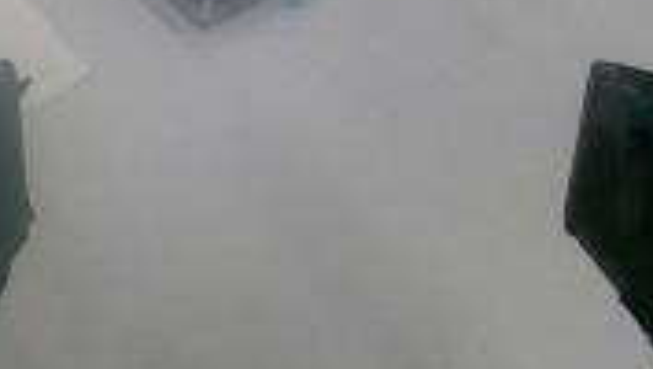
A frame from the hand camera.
Prompt: Depth-wise, how much farther is the spot at [304, 57] than the spot at [204, 256] (centimeters)?
Response: About 4.5 cm.

Prompt: Compute the depth of the spot at [617, 94] in camera coordinates. Measure in centimeters.
Response: It's 9.4 cm away.

Prompt: The spot at [392, 112] — depth (centimeters)?
Response: Approximately 22.4 cm.

Prompt: Let me know the depth of the spot at [101, 297]. Measure in centimeters.
Response: Its depth is about 16.6 cm.

